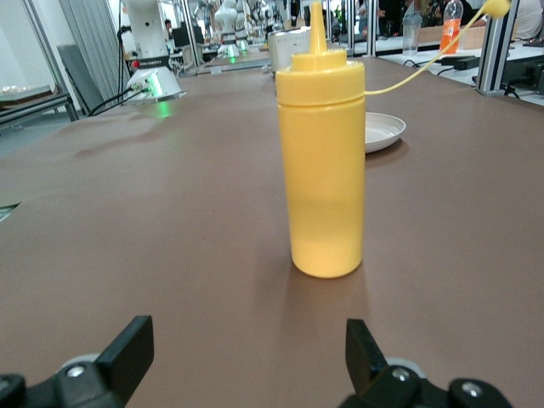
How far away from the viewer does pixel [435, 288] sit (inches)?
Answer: 9.9
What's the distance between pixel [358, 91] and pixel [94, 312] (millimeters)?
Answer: 267
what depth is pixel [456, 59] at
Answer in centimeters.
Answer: 122.4
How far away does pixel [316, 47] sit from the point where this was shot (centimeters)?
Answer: 20.6
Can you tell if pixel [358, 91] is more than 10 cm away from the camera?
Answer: Yes.
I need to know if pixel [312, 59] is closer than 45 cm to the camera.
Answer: Yes.
